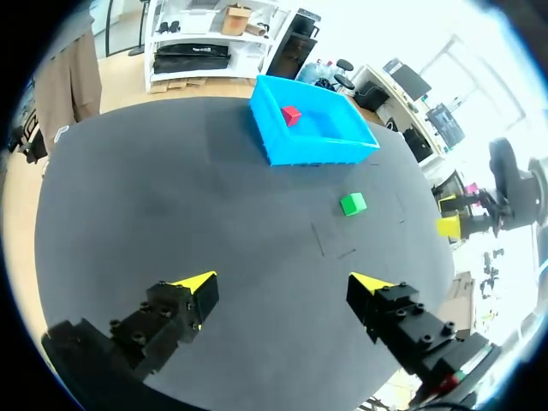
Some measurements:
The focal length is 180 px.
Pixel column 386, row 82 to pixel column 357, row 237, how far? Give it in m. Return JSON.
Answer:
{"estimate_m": 2.465}
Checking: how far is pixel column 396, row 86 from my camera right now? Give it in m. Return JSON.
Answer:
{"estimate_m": 1.600}
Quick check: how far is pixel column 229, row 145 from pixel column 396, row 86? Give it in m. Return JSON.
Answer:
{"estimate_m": 2.564}
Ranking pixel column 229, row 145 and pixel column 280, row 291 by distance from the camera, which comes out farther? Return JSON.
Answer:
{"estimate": "pixel column 229, row 145"}
